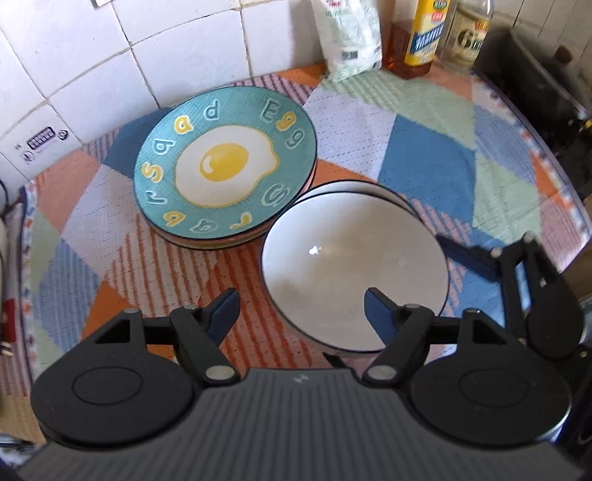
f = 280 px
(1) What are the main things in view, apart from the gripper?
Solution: Plates, a white dish with a dark rim, bottles, a bag, a dark pan
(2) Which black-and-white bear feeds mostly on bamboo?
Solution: The giant panda
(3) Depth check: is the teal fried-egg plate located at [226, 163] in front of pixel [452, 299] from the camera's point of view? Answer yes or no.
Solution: No
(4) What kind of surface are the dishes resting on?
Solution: They are resting on a colourful patchwork-patterned cloth.
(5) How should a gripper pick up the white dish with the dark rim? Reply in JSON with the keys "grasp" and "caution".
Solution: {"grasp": "pinch the rim from one side", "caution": "lift slowly and keep it level so it doesn't knock the dishes beside it"}
